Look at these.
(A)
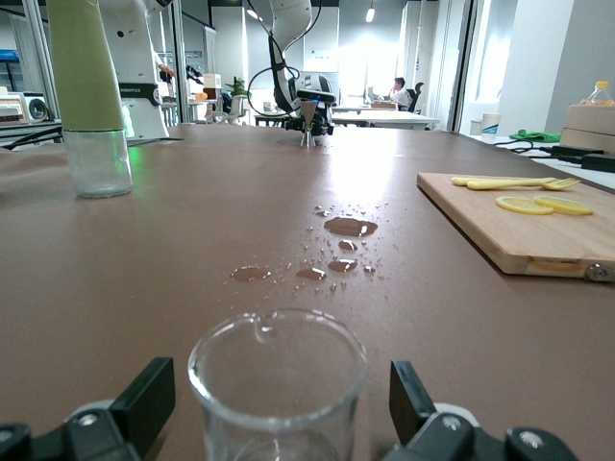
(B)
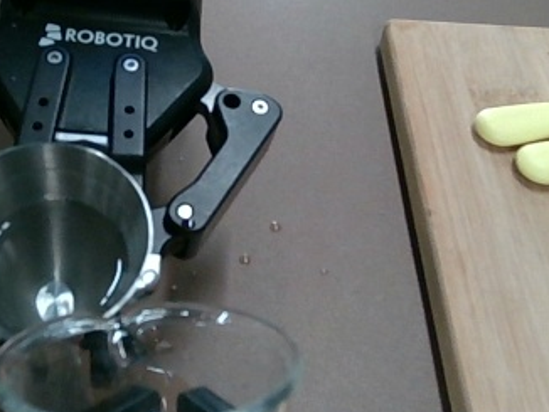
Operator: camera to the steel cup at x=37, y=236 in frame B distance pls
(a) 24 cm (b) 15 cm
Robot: (b)
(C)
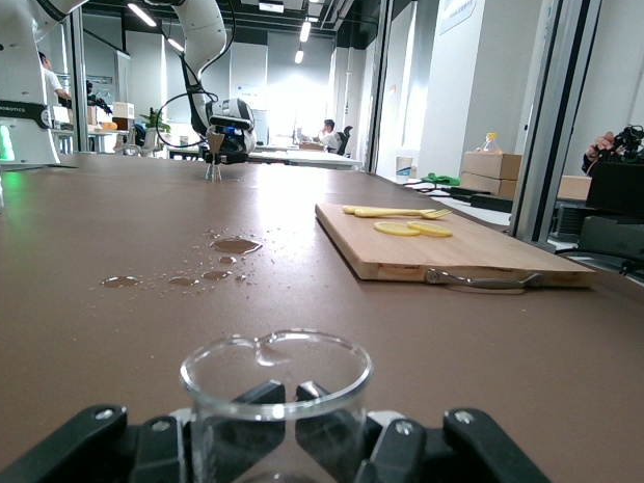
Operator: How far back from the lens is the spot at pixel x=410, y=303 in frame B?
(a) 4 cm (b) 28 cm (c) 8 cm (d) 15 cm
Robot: (b)
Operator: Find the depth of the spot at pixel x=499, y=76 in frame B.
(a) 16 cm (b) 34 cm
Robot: (b)
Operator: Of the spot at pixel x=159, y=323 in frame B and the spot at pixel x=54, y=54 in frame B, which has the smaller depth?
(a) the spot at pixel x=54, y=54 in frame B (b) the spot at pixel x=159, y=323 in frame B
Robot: (b)
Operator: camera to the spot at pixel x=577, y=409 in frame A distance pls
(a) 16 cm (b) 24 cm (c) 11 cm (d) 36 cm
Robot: (a)
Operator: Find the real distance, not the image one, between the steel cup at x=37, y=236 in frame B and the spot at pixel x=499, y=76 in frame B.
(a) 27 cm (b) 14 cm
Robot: (a)
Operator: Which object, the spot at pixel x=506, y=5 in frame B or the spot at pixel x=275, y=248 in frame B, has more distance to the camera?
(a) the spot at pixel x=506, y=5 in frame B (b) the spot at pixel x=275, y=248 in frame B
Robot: (a)
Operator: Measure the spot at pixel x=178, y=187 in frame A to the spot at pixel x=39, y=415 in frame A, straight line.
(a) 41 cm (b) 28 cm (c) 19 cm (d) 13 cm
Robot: (a)
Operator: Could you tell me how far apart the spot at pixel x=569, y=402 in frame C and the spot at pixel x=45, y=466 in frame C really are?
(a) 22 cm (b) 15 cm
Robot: (a)
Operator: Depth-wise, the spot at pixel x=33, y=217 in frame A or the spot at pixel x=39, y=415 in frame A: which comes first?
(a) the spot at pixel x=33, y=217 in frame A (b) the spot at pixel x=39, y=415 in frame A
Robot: (b)
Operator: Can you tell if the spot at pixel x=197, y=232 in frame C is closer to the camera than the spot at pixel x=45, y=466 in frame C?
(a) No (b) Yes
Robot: (a)
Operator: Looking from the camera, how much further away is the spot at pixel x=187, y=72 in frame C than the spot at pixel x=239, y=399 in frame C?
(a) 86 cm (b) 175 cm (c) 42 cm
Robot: (a)
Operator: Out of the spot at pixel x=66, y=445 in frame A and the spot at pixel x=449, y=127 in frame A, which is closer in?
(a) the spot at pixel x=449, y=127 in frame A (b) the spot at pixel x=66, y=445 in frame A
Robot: (b)
